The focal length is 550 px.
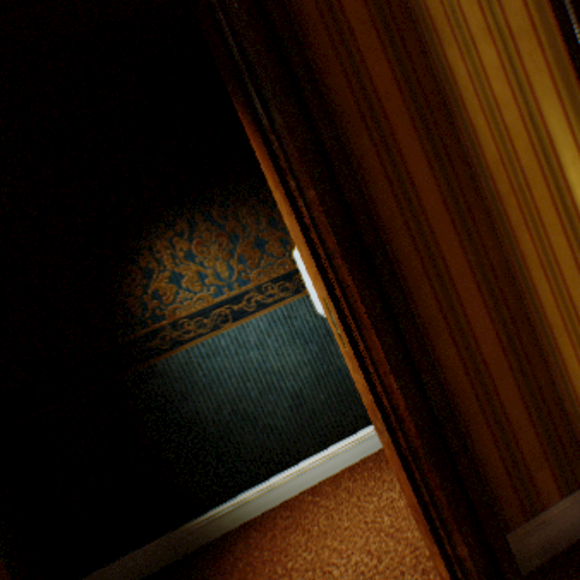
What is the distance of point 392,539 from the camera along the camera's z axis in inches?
95.6

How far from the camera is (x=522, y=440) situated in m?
1.85

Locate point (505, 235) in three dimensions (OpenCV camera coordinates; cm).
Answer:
(74, -19, 180)

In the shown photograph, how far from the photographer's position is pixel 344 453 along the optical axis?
3432mm

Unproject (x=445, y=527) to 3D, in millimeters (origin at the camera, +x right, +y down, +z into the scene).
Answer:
(524, 790, 1766)

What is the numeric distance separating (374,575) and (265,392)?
136 cm

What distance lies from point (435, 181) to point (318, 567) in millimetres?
1810

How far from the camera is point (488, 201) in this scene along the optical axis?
182 centimetres

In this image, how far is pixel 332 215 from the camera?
169 centimetres

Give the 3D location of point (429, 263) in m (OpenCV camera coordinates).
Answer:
(0.48, -0.09, 1.81)

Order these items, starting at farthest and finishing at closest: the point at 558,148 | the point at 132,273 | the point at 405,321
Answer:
the point at 132,273, the point at 405,321, the point at 558,148

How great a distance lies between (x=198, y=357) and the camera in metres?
3.32

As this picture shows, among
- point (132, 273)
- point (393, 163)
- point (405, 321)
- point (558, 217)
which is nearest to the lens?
point (558, 217)

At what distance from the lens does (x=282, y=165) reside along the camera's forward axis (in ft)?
5.71

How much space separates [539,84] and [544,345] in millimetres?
907

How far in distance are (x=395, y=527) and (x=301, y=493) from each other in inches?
37.8

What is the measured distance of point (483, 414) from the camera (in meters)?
1.83

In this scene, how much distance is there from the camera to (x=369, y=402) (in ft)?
6.10

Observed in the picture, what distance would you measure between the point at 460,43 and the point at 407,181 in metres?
0.44

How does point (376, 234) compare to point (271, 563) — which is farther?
point (271, 563)

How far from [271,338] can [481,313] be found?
68.4 inches

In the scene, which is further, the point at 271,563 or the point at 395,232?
the point at 271,563

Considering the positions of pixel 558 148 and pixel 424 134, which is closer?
pixel 558 148
